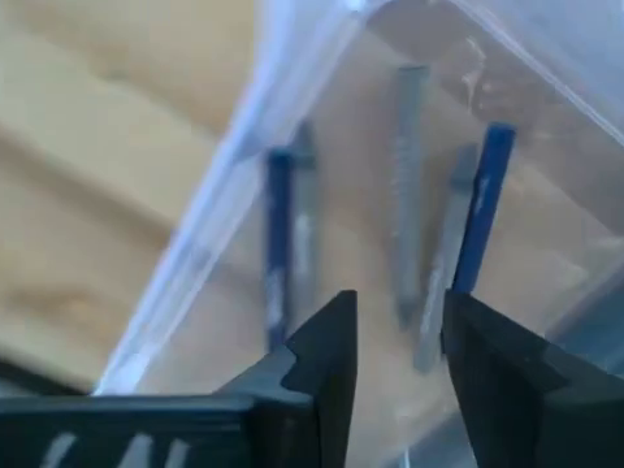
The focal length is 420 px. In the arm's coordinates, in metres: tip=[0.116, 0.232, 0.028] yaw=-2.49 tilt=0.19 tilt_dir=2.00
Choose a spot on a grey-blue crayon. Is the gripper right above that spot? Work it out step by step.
Grey-blue crayon: at (463, 177)
Going straight down, the gripper lands at: (401, 230)
Error right in the image ≈ 0.018 m
Error up in the image ≈ 0.019 m
Image right, in the arm's axes = (cos(yaw), sin(yaw)) = (cos(-2.49), sin(-2.49)) = (-0.795, -0.606)
Image up, in the arm's axes = (-sin(yaw), cos(yaw)) = (0.606, -0.795)
Move = error right × image right + error up × image up = 0.018 × (-0.795, -0.606) + 0.019 × (0.606, -0.795) = (-0.003, -0.026) m
Target = tip + move = (0.116, 0.232) + (-0.003, -0.026) = (0.113, 0.206) m
Distance to move = √((-0.003)² + (-0.026)²) = 0.026 m
Lined up (within 0.02 m)? 0.026 ≥ 0.02, so no
